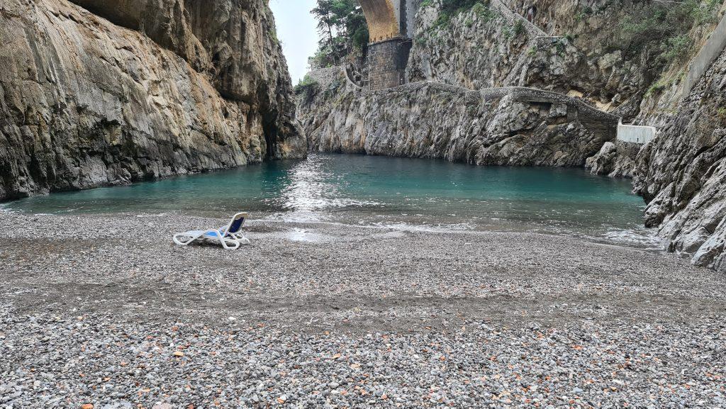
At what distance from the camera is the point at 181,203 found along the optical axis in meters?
16.8

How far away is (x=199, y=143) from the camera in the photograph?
2931 cm

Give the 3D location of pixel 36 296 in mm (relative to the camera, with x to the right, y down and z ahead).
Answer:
(-4585, 1294, 5797)

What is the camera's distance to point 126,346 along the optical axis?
449 centimetres

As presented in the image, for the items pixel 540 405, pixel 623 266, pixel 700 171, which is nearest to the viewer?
pixel 540 405

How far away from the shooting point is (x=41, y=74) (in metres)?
16.6

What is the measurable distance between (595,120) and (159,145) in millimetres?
35330

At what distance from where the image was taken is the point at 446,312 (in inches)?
231

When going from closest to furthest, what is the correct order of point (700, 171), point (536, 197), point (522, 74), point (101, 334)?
1. point (101, 334)
2. point (700, 171)
3. point (536, 197)
4. point (522, 74)

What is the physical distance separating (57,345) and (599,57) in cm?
4534

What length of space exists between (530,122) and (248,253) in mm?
36727

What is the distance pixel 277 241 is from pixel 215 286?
3.80m

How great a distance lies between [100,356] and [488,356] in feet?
13.4

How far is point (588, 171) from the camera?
34719 millimetres

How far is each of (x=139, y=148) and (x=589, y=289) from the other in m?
23.1

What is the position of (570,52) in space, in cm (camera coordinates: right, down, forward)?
(2009, -1477, 4000)

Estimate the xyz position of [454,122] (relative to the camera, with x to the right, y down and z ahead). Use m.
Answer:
(10.74, -9.62, 48.28)

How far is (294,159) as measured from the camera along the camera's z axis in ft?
160

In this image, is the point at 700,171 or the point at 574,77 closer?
the point at 700,171

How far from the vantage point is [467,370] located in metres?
4.25

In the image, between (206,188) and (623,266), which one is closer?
(623,266)

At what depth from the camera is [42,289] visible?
6.11m
